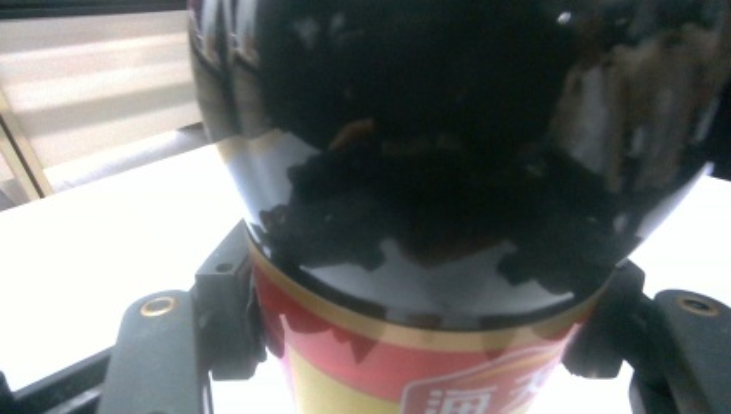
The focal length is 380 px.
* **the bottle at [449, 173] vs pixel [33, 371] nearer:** The bottle at [449, 173]
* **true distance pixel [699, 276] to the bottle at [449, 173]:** 31 cm
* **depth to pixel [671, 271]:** 25 cm
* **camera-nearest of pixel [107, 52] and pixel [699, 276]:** Pixel [699, 276]
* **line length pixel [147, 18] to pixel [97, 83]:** 26 cm
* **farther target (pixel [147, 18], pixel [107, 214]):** Pixel [147, 18]
